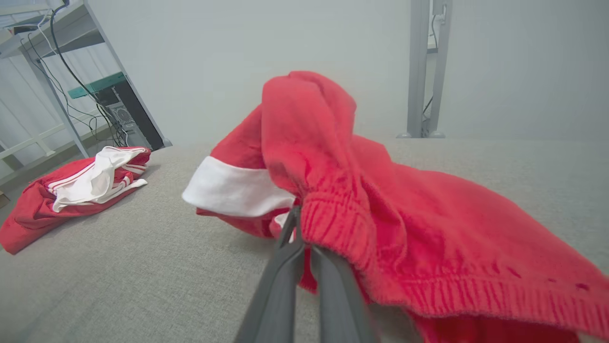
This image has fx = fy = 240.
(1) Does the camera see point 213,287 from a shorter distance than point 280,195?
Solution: no
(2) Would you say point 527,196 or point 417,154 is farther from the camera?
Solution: point 417,154
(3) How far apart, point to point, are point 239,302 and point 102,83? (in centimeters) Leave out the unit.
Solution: 140.7
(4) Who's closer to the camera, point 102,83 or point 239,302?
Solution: point 239,302
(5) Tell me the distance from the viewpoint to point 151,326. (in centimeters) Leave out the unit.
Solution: 17.2
